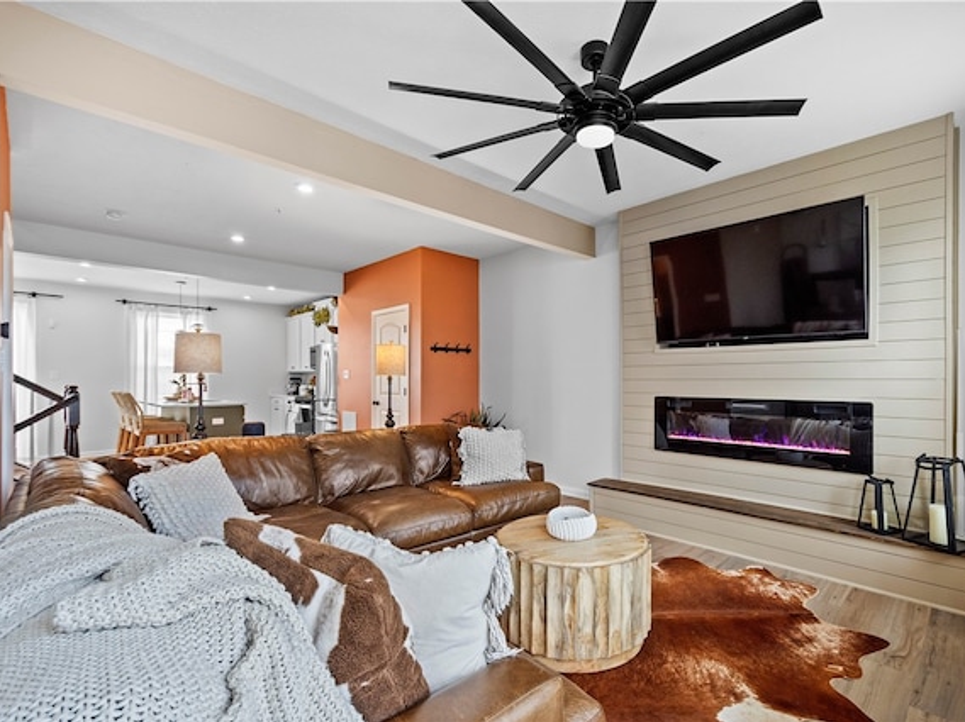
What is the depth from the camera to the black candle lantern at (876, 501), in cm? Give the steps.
Edges: (879, 477), (879, 534)
Physical size across the view ≈ 34.6 cm
Size in pixels = 534 - 477 = 57 px
Focal length ≈ 500 px
Distance = focal length · physical size / size in pixels = 500 · 34.6 / 57 = 303.5 cm
